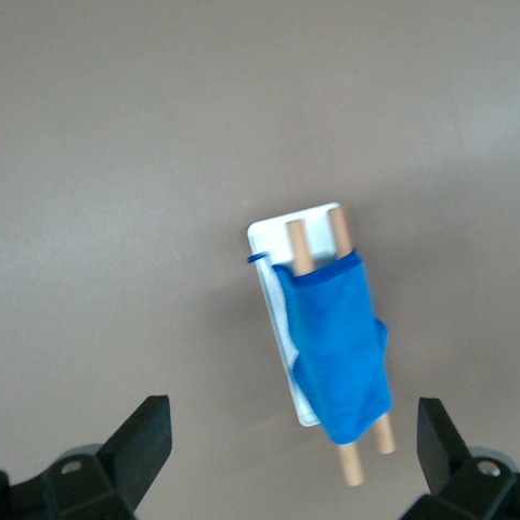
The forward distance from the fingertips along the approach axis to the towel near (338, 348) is 19.0 centimetres.
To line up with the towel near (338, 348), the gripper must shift right.
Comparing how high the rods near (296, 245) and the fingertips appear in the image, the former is higher.
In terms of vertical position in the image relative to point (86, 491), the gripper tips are further up.
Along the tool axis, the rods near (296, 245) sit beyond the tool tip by 18.3 centimetres.
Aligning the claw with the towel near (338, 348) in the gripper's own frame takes 2.5 centimetres right and 2.5 centimetres down.
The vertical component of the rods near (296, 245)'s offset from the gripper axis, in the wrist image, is 6.2 centimetres up.
